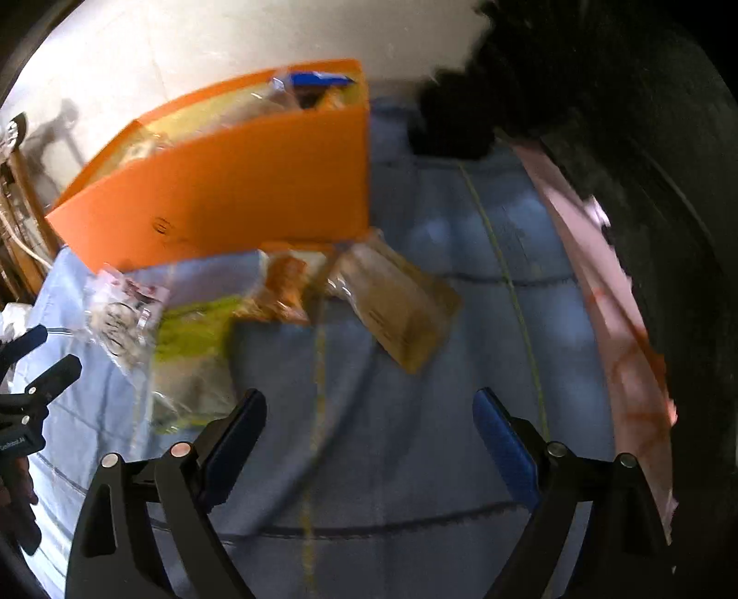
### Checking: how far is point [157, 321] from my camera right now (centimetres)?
18.1 cm

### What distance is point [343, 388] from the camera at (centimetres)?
18.1 cm

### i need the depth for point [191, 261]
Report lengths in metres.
0.232 m

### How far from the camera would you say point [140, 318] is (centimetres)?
17.2 cm

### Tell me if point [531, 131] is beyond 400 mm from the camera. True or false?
false

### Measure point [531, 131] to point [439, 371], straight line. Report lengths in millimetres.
311 mm

